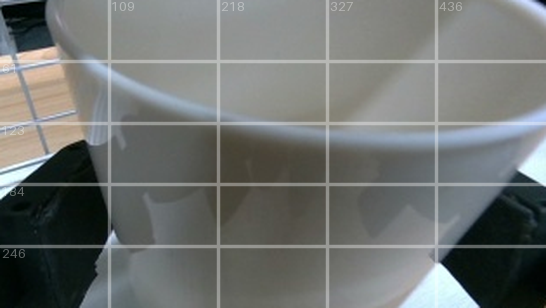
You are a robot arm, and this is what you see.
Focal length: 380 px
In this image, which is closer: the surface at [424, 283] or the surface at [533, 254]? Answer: surface at [533, 254]
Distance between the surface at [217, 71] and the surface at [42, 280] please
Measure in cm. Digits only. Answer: 7.0
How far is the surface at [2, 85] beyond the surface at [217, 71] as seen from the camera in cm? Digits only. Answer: 11.9
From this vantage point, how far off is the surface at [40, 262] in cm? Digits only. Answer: 6.4
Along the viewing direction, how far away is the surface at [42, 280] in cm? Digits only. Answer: 6.5
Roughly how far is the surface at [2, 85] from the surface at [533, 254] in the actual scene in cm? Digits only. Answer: 27.8
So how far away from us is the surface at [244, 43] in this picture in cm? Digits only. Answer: 11.2
